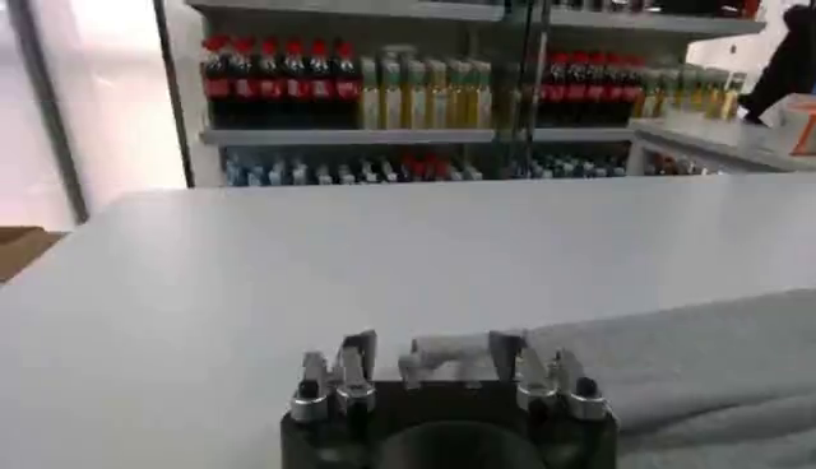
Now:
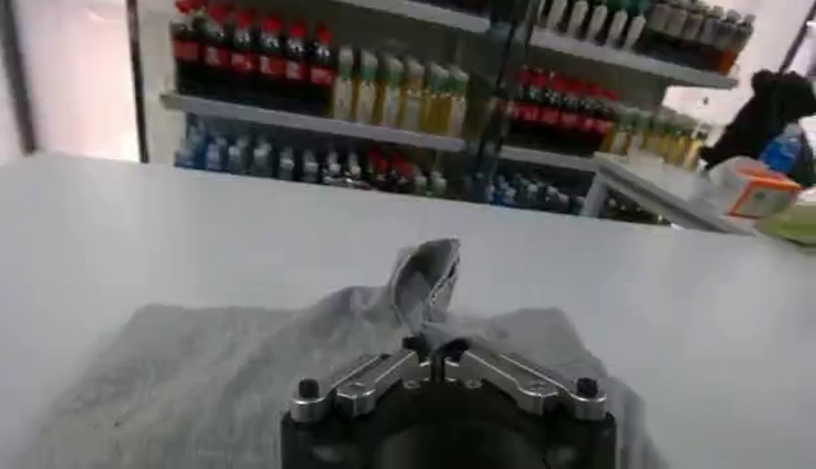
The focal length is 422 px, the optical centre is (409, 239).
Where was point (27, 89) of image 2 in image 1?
[72, 152]
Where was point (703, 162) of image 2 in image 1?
[742, 111]
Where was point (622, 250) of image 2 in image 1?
[702, 201]
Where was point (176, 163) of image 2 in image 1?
hidden
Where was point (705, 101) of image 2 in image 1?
[733, 50]
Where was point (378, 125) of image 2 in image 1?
[407, 129]
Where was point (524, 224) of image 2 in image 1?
[596, 191]
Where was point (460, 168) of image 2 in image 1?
[492, 160]
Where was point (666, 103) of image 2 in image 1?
[690, 61]
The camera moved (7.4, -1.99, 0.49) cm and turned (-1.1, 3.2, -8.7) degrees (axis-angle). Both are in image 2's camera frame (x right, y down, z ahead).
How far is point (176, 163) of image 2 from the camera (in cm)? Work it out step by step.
In image 1: hidden, so can't triangulate
Estimated depth ≈ 122.4 cm
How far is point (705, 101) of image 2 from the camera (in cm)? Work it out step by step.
In image 1: (733, 50)
Lens distortion: small
Corrected for the turn = (733, 50) rotated by (1.1, -3.2, 8.7) degrees = (723, 96)
Disparity in x = 723 - 705 = 18 px
Pixels from centre = 723 - 409 = 314 px
Depth = (focal length · move right - pixels from centre · move ahead) / disparity = (422 · 7.4 - 314 · 0.49) / 18 = (3122.8 - 153.86) / 18 = 2968.94 / 18 = 164.9 cm
